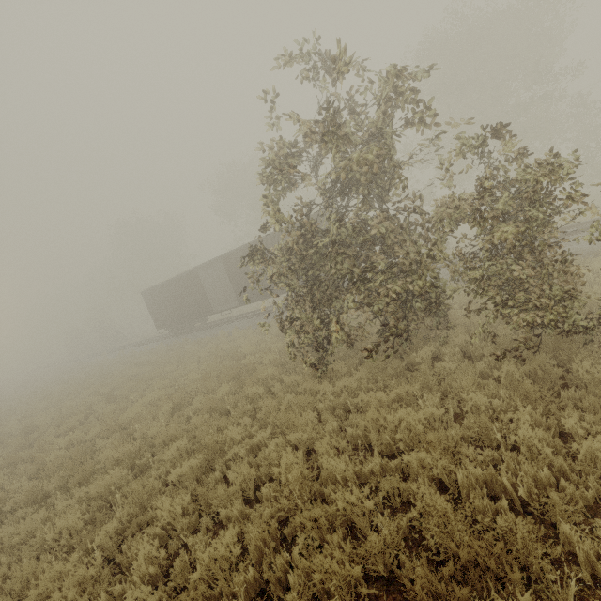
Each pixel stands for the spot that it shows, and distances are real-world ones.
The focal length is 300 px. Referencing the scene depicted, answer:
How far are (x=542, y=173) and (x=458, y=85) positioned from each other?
2266 centimetres

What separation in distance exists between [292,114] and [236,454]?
6952mm

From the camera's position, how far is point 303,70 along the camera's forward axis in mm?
5891

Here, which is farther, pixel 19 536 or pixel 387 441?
pixel 19 536

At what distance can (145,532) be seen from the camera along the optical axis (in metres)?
5.06

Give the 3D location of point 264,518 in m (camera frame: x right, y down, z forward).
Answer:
(-0.50, 3.05, 4.19)

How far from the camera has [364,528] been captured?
3904 millimetres

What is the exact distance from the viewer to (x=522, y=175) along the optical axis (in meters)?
4.40

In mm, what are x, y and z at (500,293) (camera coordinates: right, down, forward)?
(3698, -130, 5543)

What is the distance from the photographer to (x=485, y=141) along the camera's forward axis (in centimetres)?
504

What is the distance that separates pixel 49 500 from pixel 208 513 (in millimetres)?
5036

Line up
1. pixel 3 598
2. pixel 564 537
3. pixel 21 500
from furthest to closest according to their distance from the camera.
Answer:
1. pixel 21 500
2. pixel 3 598
3. pixel 564 537

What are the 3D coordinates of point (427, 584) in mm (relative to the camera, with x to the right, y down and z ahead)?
(1140, 2546, 2693)

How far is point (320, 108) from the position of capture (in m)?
5.88

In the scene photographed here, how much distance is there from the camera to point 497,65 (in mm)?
21062

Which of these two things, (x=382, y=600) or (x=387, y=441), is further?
(x=387, y=441)

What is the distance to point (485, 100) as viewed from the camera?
23.0 meters

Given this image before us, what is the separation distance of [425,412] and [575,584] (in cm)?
262

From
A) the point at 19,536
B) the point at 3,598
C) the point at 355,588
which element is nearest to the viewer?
the point at 355,588

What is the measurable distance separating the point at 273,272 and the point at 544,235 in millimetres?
5705

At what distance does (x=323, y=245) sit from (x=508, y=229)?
3845 mm

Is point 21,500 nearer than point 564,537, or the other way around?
point 564,537
